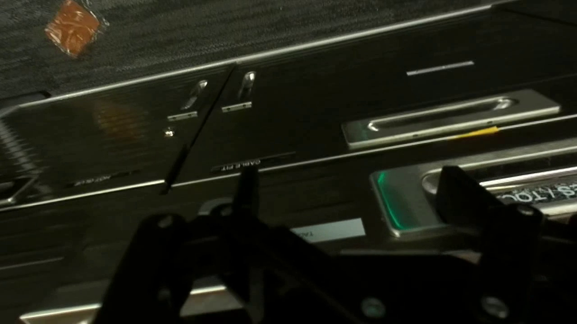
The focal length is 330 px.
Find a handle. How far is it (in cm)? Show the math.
Location: (450, 119)
Endpoints: (345, 137), (552, 100)
Span in pixels = √((552 − 345)² + (137 − 100)²) = 210 px
Real span ≈ 18.9 cm
Distance = focal length × real span ÷ span in pixels = 330 × 18.9 ÷ 210 = 29.7 cm
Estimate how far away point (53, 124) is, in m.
0.555
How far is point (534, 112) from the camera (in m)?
0.293
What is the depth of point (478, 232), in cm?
12.9
